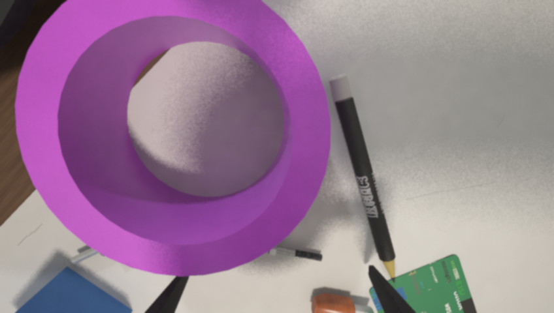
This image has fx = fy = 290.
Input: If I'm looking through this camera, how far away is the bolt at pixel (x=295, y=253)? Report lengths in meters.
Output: 0.155 m
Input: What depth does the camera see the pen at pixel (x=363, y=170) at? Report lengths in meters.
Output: 0.141 m
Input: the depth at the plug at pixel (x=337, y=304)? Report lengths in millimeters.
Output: 156 mm
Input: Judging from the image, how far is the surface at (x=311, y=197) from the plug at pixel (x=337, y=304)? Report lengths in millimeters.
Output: 88 mm
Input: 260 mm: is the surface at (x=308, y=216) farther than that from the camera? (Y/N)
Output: N
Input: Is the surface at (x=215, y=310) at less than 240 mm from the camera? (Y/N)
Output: Y
